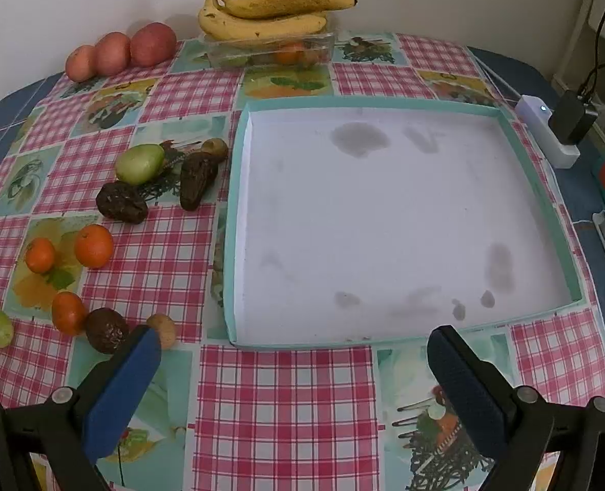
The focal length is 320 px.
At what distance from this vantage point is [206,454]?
17.1 centimetres

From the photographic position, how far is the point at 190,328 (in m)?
0.219

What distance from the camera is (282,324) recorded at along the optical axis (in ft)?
0.719

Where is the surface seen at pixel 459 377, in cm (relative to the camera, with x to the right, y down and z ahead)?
(4.7, 3.9, 8.0)

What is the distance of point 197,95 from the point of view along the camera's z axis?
0.344 m

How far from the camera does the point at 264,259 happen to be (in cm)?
24.2

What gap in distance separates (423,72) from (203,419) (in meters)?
0.486

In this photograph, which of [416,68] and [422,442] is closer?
[422,442]

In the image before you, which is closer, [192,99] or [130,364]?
[130,364]

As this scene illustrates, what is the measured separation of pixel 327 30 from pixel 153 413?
1.508ft

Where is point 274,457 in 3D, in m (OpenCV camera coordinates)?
(-0.017, 0.139, 0.171)

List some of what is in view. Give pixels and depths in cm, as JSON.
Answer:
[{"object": "shallow tray", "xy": [238, 214], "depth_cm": 25.3}]

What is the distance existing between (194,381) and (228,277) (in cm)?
8.0

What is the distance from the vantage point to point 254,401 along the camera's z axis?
193 millimetres

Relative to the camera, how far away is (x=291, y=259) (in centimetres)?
24.2

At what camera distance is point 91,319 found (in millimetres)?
194

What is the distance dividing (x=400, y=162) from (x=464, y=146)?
0.087 meters

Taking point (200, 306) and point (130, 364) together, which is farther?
point (200, 306)
